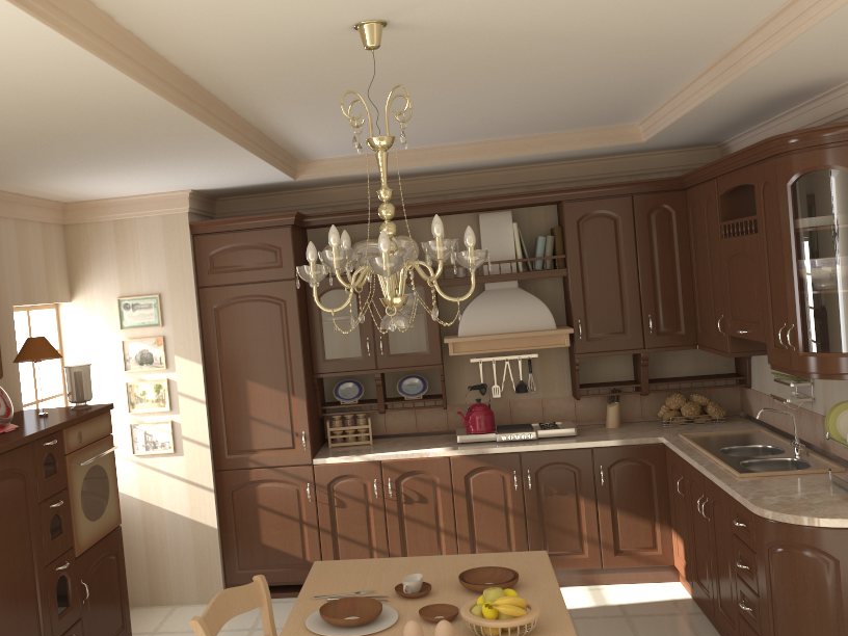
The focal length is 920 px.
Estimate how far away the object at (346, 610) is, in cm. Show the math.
Edges: (319, 612), (381, 610)
Physical size: about 20.1 cm
Apparent size = sqrt((381 - 319)^2 + (612 - 610)^2) = 62 px
Distance = focal length * physical size / apparent size = 920 * 20.1 / 62 = 298.3 cm
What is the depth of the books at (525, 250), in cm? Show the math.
Edges: (517, 223), (527, 270)
Physical size: about 30.3 cm
Apparent size = sqrt((527 - 517)^2 + (270 - 223)^2) = 48 px
Distance = focal length * physical size / apparent size = 920 * 30.3 / 48 = 580.8 cm
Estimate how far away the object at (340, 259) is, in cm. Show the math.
Edges: (320, 255), (355, 255)
Physical size: about 22.4 cm
Apparent size = 355 - 320 = 35 px
Distance = focal length * physical size / apparent size = 920 * 22.4 / 35 = 588.8 cm
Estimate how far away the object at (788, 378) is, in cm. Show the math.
Edges: (771, 373), (809, 382)
Physical size: about 19.7 cm
Apparent size = sqrt((809 - 771)^2 + (382 - 373)^2) = 39 px
Distance = focal length * physical size / apparent size = 920 * 19.7 / 39 = 464.7 cm
